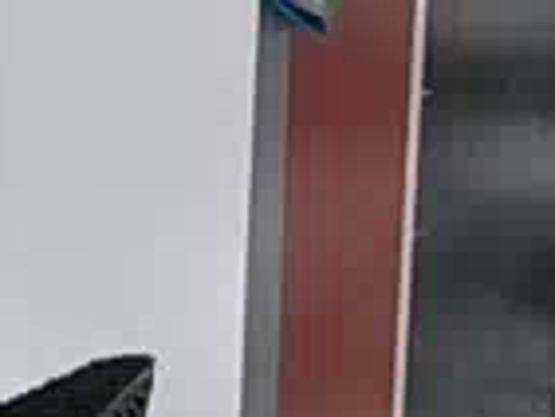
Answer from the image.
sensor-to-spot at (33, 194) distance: 0.36 metres
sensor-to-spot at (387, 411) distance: 3.03 metres
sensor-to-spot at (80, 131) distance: 0.37 metres
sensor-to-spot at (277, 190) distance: 2.18 metres
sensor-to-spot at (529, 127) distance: 4.55 metres
